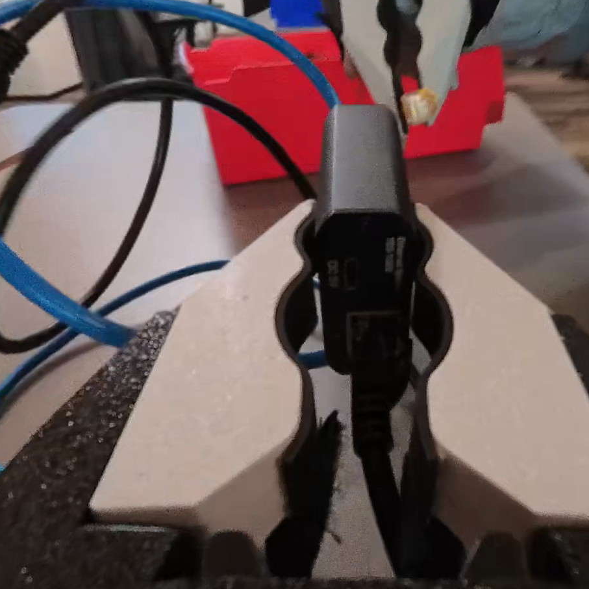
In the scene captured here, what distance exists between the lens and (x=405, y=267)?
0.107m

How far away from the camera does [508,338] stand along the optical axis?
8.4cm

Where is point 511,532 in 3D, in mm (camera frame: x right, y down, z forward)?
(27, 29, 63)

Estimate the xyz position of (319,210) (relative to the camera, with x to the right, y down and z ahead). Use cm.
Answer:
(0.6, -1.8, 11.0)

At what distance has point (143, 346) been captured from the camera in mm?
90

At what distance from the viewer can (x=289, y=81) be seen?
0.433 metres

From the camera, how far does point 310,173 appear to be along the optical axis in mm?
492

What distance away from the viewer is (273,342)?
0.088m

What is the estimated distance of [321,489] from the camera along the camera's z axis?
0.202 meters

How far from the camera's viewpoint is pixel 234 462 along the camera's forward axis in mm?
71

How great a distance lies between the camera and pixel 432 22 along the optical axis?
232 mm
